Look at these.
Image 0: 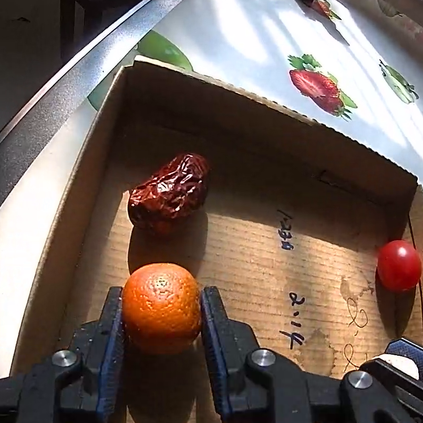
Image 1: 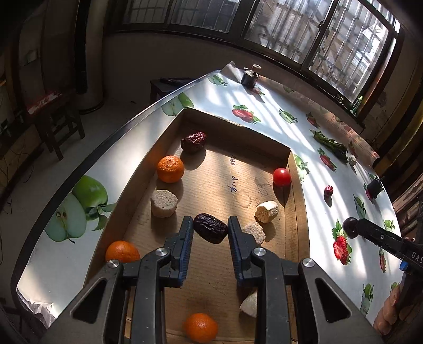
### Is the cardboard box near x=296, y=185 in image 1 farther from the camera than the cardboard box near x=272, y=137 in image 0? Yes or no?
Yes

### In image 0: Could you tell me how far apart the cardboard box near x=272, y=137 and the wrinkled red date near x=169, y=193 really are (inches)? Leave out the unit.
2.9

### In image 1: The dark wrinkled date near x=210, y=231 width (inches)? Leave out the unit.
0.7

